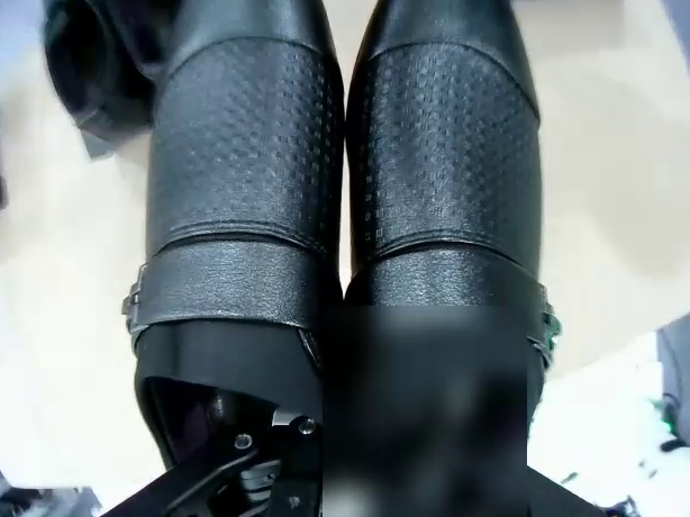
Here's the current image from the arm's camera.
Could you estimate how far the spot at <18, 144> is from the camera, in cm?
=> I'd say 39.2 centimeters.
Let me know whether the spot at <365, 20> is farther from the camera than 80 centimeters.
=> no
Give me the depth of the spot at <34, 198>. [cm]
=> 39.8 centimeters.
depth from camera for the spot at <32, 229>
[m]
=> Its depth is about 0.402 meters.
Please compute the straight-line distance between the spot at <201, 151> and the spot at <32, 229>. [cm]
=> approx 45.0 centimeters
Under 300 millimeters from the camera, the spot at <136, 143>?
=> no
